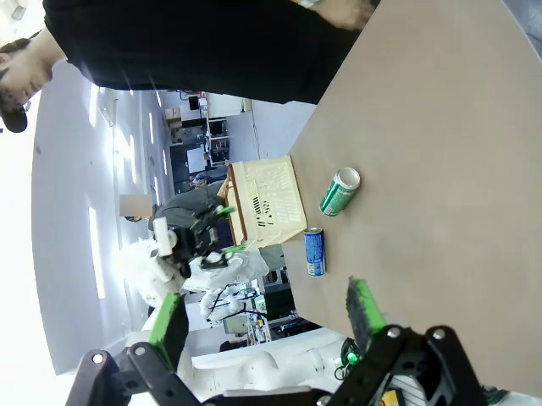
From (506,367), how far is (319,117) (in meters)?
0.649

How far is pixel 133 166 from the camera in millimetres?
4750

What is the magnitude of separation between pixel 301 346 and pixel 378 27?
6.931ft

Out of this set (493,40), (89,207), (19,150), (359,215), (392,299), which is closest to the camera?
(493,40)

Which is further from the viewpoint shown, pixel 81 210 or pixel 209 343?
pixel 209 343

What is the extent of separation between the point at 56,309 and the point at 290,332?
2.444 meters

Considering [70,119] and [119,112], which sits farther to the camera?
[119,112]

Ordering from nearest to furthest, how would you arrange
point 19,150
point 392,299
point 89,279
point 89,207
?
point 392,299 → point 19,150 → point 89,279 → point 89,207

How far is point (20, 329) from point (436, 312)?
2.451 m

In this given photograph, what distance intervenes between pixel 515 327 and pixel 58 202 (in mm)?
3197

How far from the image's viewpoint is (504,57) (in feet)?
0.721

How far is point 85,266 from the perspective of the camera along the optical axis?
2801 millimetres

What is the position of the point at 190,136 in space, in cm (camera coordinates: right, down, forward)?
(-137.8, -123.7, 498.5)

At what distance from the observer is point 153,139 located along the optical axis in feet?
16.172

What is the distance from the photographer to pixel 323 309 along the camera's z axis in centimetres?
92.0

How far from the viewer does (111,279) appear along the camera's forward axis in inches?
137.37

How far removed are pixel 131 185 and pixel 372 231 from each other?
482.4 cm

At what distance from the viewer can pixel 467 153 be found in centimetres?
31.3

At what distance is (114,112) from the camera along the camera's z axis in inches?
175.11

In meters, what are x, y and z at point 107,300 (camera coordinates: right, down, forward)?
(-1.963, 1.105, 3.174)

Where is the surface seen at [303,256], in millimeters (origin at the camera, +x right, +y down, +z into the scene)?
(115, 168, 1049)

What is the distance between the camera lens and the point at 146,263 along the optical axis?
63.9 cm

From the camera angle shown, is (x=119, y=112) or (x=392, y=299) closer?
(x=392, y=299)
